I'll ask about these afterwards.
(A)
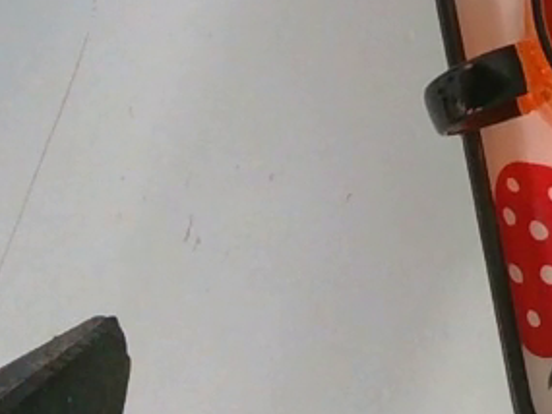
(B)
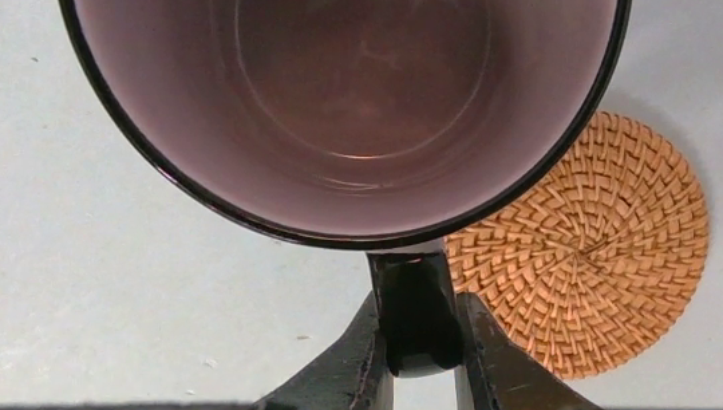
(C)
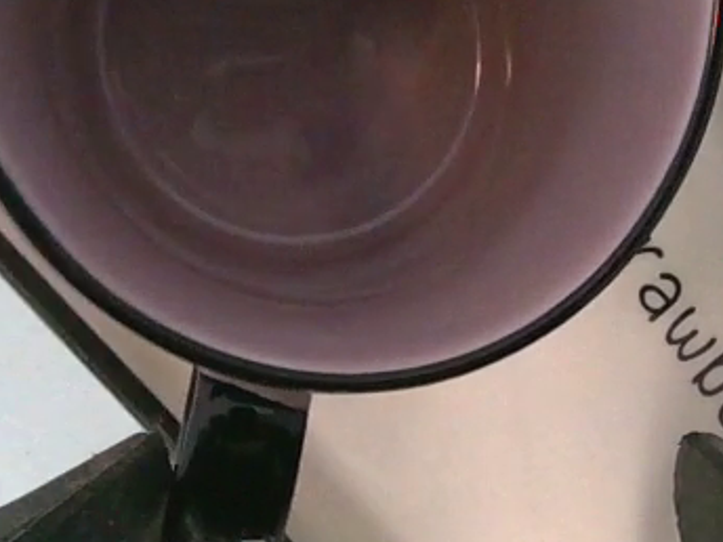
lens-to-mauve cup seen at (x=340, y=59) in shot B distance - 166 millimetres
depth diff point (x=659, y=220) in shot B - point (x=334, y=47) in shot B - 29 millimetres
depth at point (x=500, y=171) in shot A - 297 millimetres
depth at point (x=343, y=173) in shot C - 176 millimetres
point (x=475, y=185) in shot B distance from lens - 103 millimetres
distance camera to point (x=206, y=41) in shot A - 330 millimetres
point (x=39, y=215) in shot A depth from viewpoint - 344 millimetres
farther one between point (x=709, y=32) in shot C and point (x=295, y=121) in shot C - point (x=295, y=121) in shot C
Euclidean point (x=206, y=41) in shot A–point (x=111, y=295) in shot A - 106 millimetres
